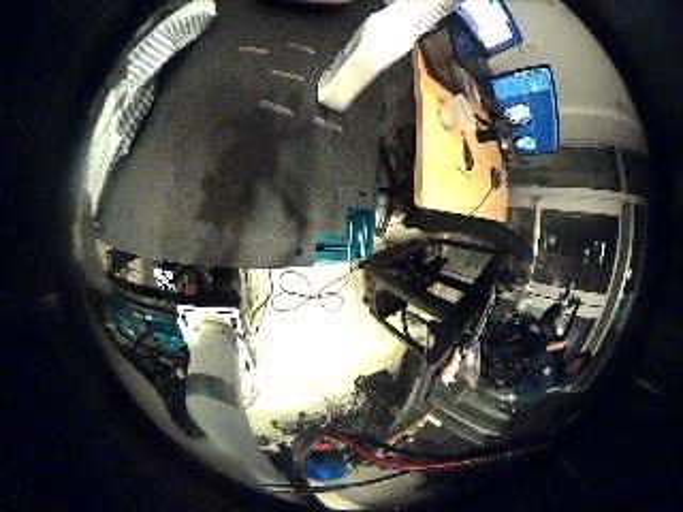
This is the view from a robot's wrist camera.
What's the spatial distance between the pale floor at (319,353) and the spot at pixel (287,199) in feet? Answer: 5.4 ft
From where the camera sits, does the chair at (447,278) lie nearer than the wooden desk at (453,139)? Write 1 for yes and 0 for no. Answer: 0
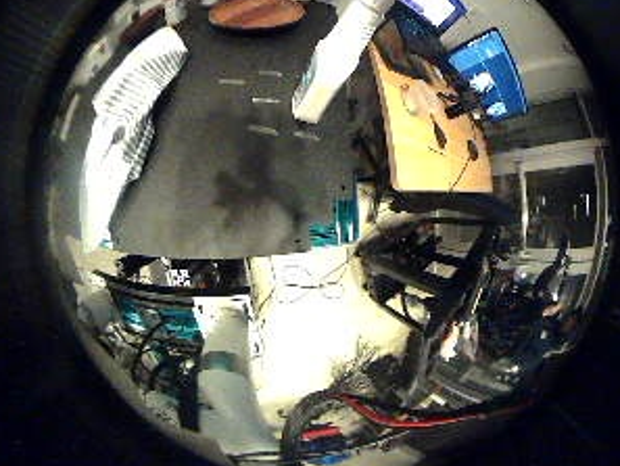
What's the spatial distance between the spot at pixel (293,166) and the dark table at (236,145) in feet? Answer: 0.3 ft
From where the camera sits, does the spot at pixel (366,136) lie nearer than the dark table at (236,145)? Write 1 for yes and 0 for no. Answer: 0
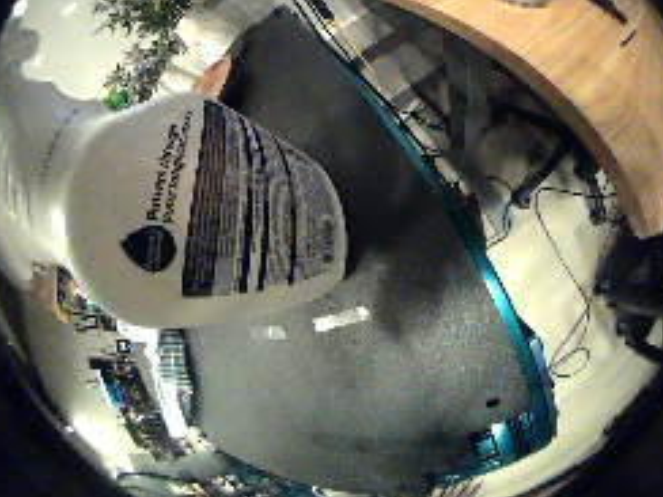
What's the spatial distance between the spot at pixel (224,109) and the dark grey mat at (395,359) in feet? Answer: 0.6 ft
From where the camera sits, does the dark grey mat at (395,359) lie nearer than the white spray bottle at (202,215)? Write 1 for yes and 0 for no. Answer: 0
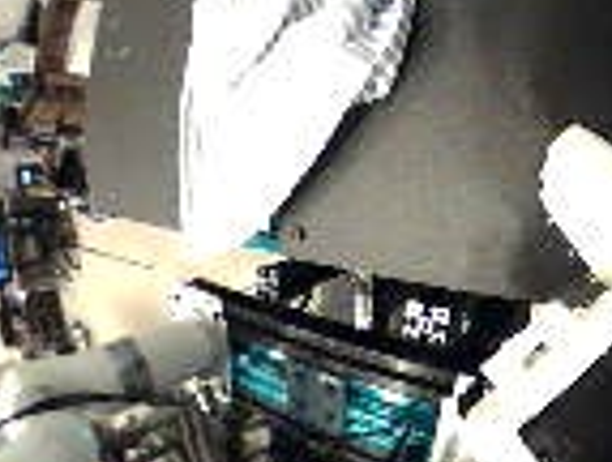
What's the spatial distance between the white striped cloth at (288,6) and the spot at pixel (451,130) in feet? Answer: 0.5 ft
From where the camera sits, does the dark grey table mat at (537,70) lie nearer than the white striped cloth at (288,6)? Write 1 for yes and 0 for no. Answer: 1
